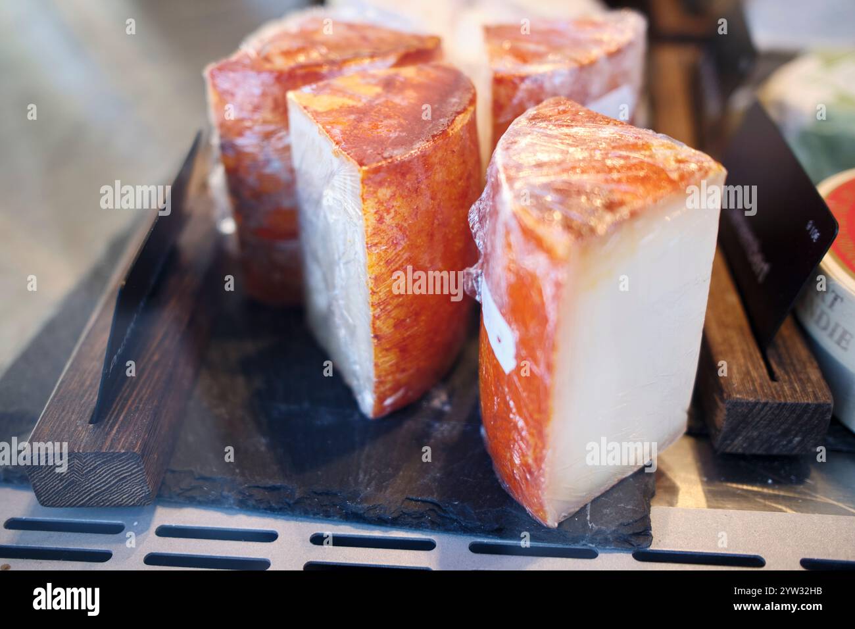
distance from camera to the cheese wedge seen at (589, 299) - 10 inches
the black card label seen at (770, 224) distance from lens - 14 inches
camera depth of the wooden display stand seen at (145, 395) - 13 inches
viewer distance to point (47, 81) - 17 inches
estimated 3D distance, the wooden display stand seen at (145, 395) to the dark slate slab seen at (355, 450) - 3 inches
